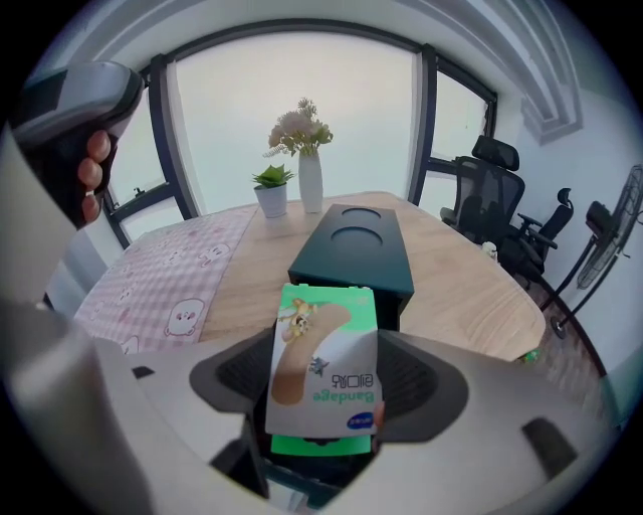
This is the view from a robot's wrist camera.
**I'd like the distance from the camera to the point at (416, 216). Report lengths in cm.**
Approx. 46.8cm.

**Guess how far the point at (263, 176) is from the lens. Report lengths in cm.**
Approx. 39.5cm.

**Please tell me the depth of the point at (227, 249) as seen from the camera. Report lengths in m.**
Approx. 0.352m.

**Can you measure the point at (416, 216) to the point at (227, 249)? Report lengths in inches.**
Approx. 23.3in.

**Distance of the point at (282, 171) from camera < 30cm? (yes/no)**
No.

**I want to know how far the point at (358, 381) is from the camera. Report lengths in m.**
Approx. 0.075m.

